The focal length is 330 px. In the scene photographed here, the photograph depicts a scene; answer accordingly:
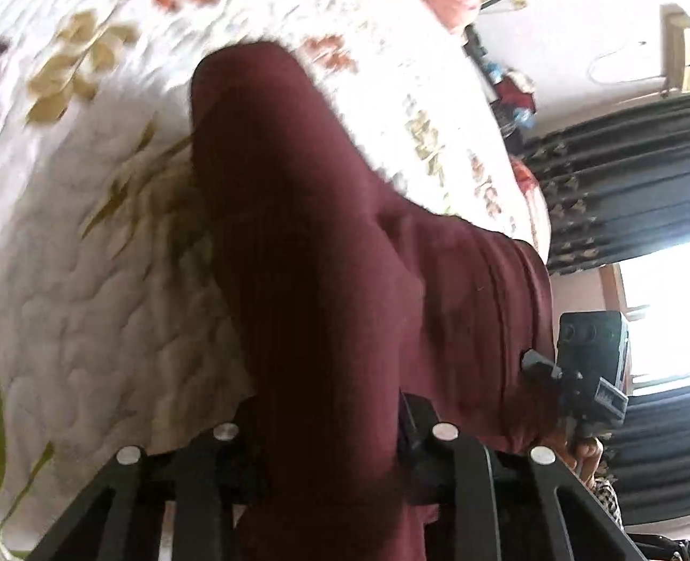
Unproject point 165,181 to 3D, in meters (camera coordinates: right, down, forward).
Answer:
(-0.085, -0.048, 0.135)

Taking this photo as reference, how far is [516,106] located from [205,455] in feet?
7.920

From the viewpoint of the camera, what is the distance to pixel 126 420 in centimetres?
10.0

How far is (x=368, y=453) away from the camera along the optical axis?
2.95 inches

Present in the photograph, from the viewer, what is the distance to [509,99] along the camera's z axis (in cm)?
173.6

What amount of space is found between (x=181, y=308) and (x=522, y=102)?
2426 millimetres

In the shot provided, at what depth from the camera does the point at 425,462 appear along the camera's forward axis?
0.235ft

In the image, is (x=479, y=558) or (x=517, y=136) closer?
(x=479, y=558)

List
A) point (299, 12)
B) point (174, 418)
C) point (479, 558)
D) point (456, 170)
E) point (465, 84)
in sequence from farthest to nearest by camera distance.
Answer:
point (465, 84)
point (456, 170)
point (299, 12)
point (174, 418)
point (479, 558)

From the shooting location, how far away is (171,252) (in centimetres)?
13.2

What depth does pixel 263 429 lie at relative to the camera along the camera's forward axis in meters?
0.079

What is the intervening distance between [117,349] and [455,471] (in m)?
0.124

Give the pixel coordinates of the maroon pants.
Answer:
(313, 261)

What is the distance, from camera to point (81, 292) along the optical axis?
0.324 ft

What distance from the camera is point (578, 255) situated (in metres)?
2.164

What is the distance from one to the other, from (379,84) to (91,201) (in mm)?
327

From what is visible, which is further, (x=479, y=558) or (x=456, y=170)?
(x=456, y=170)

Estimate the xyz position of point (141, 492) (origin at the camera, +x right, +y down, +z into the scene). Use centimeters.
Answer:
(-4.6, 4.8, 5.2)
